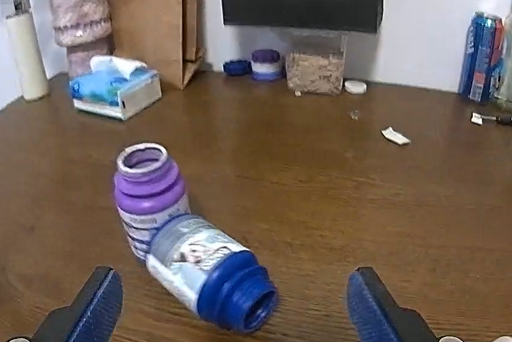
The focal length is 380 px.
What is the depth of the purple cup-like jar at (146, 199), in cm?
32.2
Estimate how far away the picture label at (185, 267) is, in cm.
28.0
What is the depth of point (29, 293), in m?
0.30
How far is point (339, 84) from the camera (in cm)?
61.3
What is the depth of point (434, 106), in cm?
57.2
